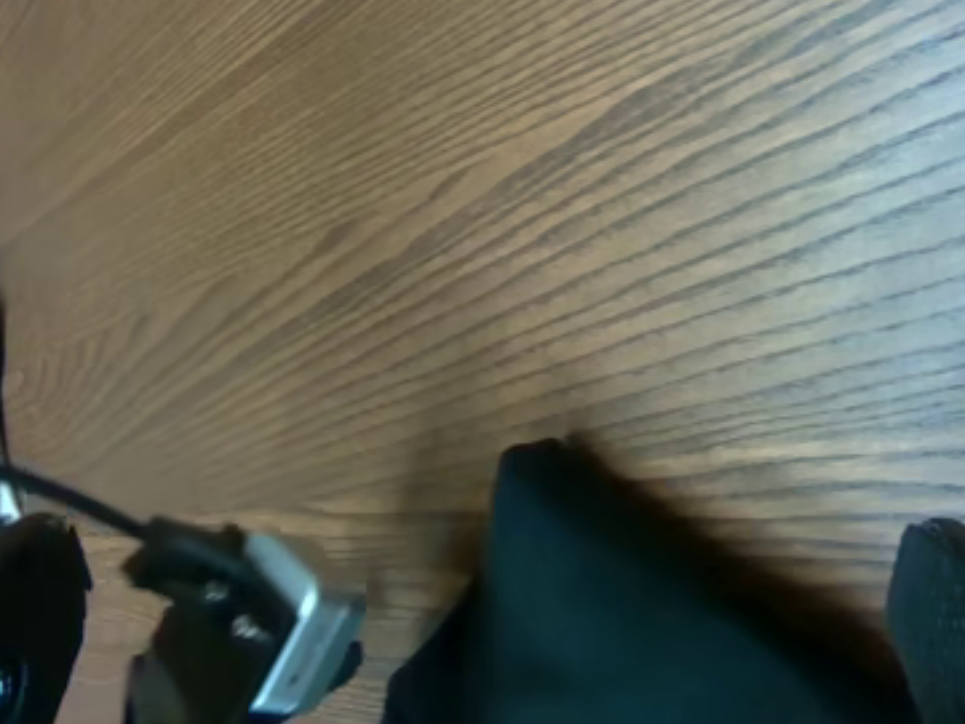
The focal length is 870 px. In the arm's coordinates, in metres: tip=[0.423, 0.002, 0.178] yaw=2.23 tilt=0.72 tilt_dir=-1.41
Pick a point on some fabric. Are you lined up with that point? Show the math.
Fabric: pixel (605, 631)
Where the gripper would land if lowered vertically: (900, 317)
Error right in the image ≈ -0.076 m
Error up in the image ≈ -0.108 m
Image right, in the arm's axes = (cos(yaw), sin(yaw)) = (cos(2.23), sin(2.23)) = (-0.612, 0.790)
Image up, in the arm's axes = (-sin(yaw), cos(yaw)) = (-0.790, -0.612)
Move = error right × image right + error up × image up = -0.076 × (-0.612, 0.790) + (-0.108) × (-0.790, -0.612) = (0.132, 0.006) m
New position = tip + move = (0.423, 0.002) + (0.132, 0.006) = (0.555, 0.008) m
Length of the move = √(0.132² + 0.006²) = 0.132 m
Lined up (within 0.02 m)? 0.132 ≥ 0.02, so no
